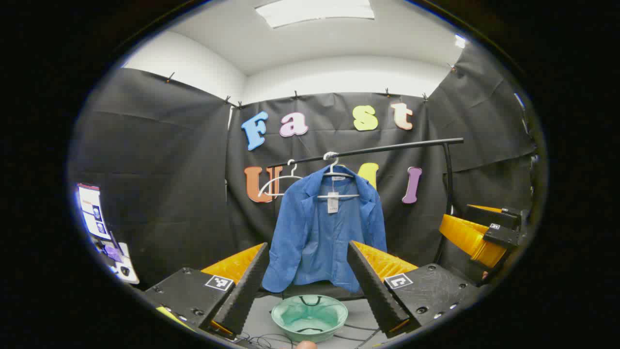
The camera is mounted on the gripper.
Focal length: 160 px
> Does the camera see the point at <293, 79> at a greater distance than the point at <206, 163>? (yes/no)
yes
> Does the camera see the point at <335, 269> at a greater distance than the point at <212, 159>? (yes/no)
no
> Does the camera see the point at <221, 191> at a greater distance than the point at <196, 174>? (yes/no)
yes
